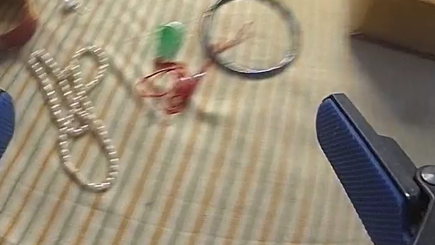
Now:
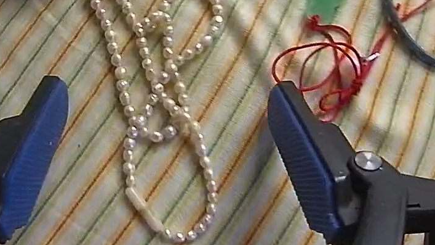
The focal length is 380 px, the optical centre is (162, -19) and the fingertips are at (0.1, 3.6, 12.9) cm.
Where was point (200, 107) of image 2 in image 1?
[100, 113]
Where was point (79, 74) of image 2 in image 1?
[29, 106]
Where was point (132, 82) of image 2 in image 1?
[60, 105]
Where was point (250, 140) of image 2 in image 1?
[129, 127]
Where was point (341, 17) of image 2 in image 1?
[177, 56]
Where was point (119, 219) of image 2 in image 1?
[62, 182]
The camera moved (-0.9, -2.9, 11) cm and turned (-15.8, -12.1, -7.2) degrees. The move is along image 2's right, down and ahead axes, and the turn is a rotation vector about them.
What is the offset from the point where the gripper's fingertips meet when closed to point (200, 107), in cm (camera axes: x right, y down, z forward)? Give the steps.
In image 1: (100, 113)
Lens distortion: small
Corrected for the turn = (100, 113) rotated by (15.8, 12.1, 7.2) degrees = (174, -1)
Parallax in y = -1 − 107 = -108 px
Pixels from centre = -1 − (-19) = 18 px
Depth = (focal length × move down − pixels from centre × move ahead) / parallax = (380 × (-2.9) − 18 × 11) / (-108) = (-1102 − 198) / (-108) = -1300 / (-108) = 12.0 cm
Right of the camera ≈ 1.3 cm
Down from the camera ≈ 4.1 cm
From the fingertips = (right, down, depth) − fingertips = (1.3, 4.1, 12.0) − (0.1, 3.6, 12.9) = (1.2, 0.5, -0.9) cm
Between the fingers? yes
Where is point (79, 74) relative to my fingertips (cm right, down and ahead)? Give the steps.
In image 1: (29, 106)
Lens distortion: too large to triangulate
Estimated depth ≈ 13.6 cm
Right of the camera = (x − centre x) × depth / focal length = (79 − 162) × 13.6 / 380 = -3.0 cm
Down from the camera = (y − centre y) × depth / focal length = (74 − (-19)) × 13.6 / 380 = 3.3 cm
From the fingertips = (right, down, depth) − fingertips = (-3.0, 3.3, 13.6) − (0.1, 3.6, 12.9) = (-3.1, -0.3, 0.7) cm
Between the fingers? maybe
